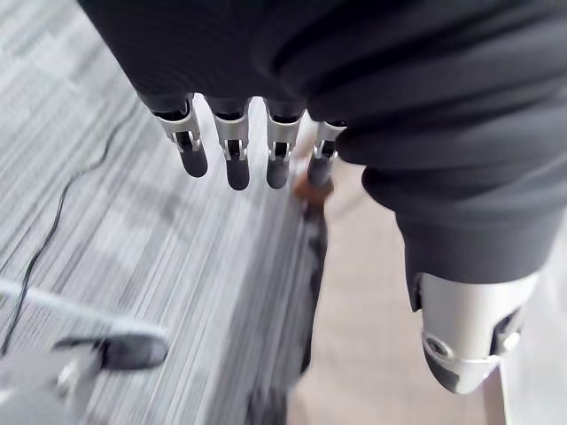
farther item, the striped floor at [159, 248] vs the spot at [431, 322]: the striped floor at [159, 248]
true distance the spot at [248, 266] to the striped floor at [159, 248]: 20.0 centimetres
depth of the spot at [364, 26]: 4.8 centimetres
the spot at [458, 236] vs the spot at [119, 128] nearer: the spot at [458, 236]
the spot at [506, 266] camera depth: 6.8 centimetres
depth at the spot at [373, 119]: 6.1 centimetres
